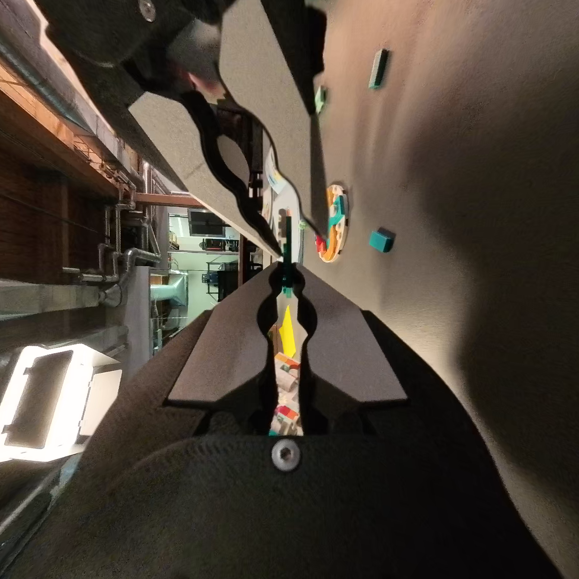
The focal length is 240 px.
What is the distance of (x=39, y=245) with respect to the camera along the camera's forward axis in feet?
11.167

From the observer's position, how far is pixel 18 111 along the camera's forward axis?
96.18 inches

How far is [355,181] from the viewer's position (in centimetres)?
16.8

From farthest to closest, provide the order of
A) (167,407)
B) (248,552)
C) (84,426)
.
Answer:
(84,426)
(167,407)
(248,552)

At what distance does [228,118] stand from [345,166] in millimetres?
2369

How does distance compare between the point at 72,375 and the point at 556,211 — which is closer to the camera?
the point at 556,211

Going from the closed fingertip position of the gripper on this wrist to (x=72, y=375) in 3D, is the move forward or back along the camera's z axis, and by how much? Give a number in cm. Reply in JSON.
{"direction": "forward", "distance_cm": 34.9}

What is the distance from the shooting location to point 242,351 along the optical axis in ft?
0.257

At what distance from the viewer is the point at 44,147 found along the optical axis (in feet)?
9.315

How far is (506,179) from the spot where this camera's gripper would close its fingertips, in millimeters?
104

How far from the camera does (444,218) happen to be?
0.098 meters

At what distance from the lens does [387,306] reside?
134 mm

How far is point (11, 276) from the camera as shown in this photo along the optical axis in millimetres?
2993

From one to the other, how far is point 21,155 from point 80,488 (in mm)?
4762

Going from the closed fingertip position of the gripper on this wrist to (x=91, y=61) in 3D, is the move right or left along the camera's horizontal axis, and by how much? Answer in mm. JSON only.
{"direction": "left", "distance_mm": 78}

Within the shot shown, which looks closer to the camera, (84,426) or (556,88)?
(556,88)

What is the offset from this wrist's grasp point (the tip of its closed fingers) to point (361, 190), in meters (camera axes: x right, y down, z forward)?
(0.047, -0.051, 0.009)

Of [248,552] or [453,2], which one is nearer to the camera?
[248,552]

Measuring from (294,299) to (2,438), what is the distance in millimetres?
589

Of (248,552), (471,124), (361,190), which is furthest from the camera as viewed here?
(361,190)

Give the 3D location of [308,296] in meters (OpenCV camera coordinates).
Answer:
(0.008, 0.003, 0.104)

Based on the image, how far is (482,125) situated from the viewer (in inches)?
3.26

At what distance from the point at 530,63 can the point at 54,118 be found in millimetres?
5199

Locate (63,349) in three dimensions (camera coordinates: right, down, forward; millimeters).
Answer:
(-479, 128, 515)

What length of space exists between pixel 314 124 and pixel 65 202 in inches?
192.61

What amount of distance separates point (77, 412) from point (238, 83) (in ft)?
2.893

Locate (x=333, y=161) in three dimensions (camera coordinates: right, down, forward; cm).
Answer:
(3.7, -10.9, 20.7)
